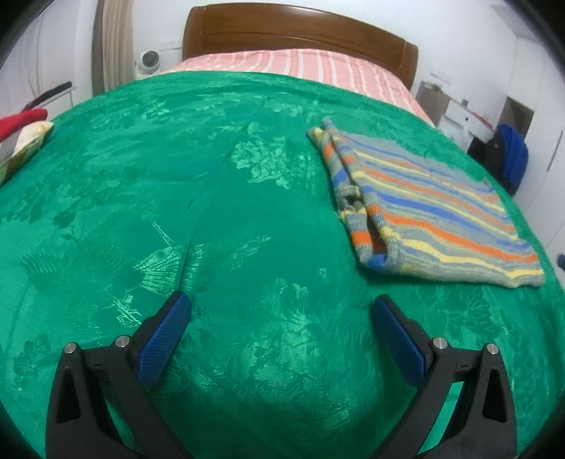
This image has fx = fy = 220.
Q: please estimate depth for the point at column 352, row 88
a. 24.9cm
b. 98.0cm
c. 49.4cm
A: b
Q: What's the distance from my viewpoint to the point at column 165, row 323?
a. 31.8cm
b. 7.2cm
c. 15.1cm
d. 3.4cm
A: b
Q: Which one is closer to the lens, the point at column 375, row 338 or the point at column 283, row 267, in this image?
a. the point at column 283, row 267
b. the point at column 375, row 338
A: b
